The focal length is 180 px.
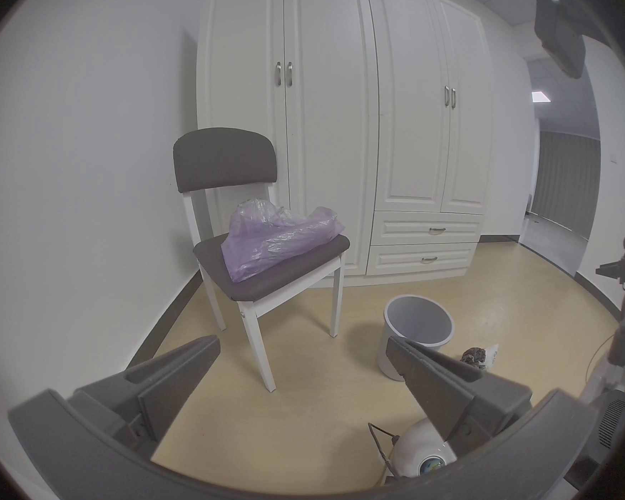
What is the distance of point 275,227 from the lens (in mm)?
515

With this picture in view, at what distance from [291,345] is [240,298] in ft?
1.56

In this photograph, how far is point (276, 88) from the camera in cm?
59.5

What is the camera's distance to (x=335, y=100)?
0.64 m

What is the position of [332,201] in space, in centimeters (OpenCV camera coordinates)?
(9.0, -21.9, 82.8)

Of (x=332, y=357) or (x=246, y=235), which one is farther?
(x=332, y=357)

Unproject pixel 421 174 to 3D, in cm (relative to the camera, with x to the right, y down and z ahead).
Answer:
(53.3, -36.3, 79.1)

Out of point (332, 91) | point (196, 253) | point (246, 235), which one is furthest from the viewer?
point (332, 91)

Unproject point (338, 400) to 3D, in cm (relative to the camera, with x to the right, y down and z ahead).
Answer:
(9.0, 47.9, 49.0)

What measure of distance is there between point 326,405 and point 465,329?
28.63 inches

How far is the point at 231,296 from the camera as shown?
319 millimetres

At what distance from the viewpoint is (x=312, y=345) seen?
0.69m

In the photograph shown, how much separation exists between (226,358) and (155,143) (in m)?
1.01

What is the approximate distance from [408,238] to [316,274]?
68.2 cm

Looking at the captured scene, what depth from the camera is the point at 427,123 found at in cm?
68.4

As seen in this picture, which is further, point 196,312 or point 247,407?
point 196,312

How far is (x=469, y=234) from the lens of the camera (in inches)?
37.39

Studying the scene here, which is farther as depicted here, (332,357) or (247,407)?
(332,357)

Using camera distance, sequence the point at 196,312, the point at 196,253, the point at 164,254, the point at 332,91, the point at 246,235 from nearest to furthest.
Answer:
the point at 246,235 < the point at 196,253 < the point at 332,91 < the point at 164,254 < the point at 196,312

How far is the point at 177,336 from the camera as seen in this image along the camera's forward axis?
26.41 inches

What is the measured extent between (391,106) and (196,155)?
2.633 ft

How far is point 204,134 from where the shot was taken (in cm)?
46.9

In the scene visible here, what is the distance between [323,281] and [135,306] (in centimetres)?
90.4
